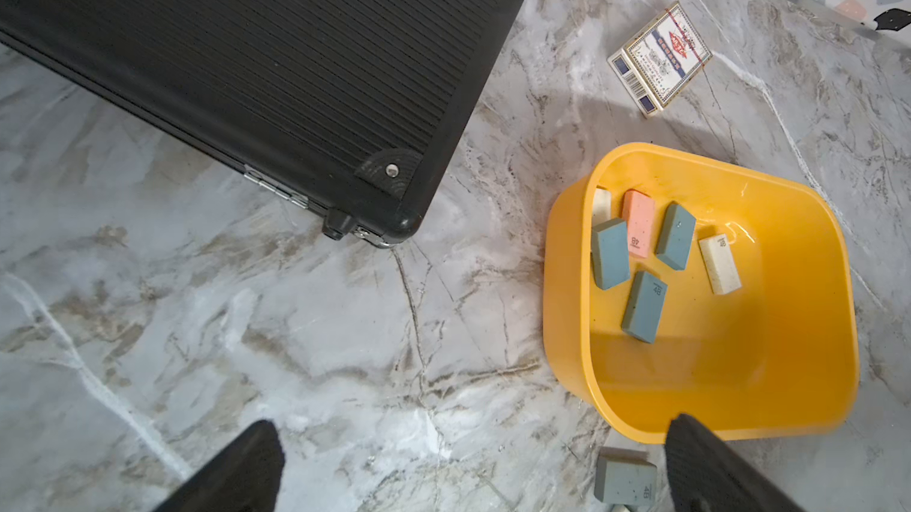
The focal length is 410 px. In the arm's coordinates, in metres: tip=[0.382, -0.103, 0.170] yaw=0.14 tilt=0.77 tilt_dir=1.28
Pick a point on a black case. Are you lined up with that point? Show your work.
Black case: at (216, 23)
Where the gripper would land if lowered vertically: (372, 356)
Offset right in the picture ≈ -0.086 m
Offset up in the picture ≈ 0.143 m
Picture right, in the arm's axes = (cos(yaw), sin(yaw)) = (cos(0.14), sin(0.14)) = (0.990, 0.140)
Picture up, in the arm's axes = (-sin(yaw), cos(yaw)) = (-0.140, 0.990)
Move = offset right × picture right + offset up × picture up = -0.086 × (0.990, 0.140) + 0.143 × (-0.140, 0.990) = (-0.105, 0.130) m
Target = tip + move = (0.382, -0.103) + (-0.105, 0.130) = (0.277, 0.027) m
Length of the move = √((-0.105)² + 0.130²) = 0.167 m
Lined up (within 0.02 m)? 0.167 ≥ 0.02, so no
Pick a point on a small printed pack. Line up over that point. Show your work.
Small printed pack: at (661, 56)
Where the gripper would land if lowered vertically: (372, 356)
Offset right in the picture ≈ 0.220 m
Offset up in the picture ≈ 0.216 m
Picture right, in the arm's axes = (cos(yaw), sin(yaw)) = (cos(0.14), sin(0.14)) = (0.990, 0.140)
Picture up, in the arm's axes = (-sin(yaw), cos(yaw)) = (-0.140, 0.990)
Move = offset right × picture right + offset up × picture up = 0.220 × (0.990, 0.140) + 0.216 × (-0.140, 0.990) = (0.188, 0.245) m
Target = tip + move = (0.382, -0.103) + (0.188, 0.245) = (0.570, 0.142) m
Length of the move = √(0.188² + 0.245²) = 0.309 m
Already lined up (within 0.02 m)? 0.309 ≥ 0.02, so no
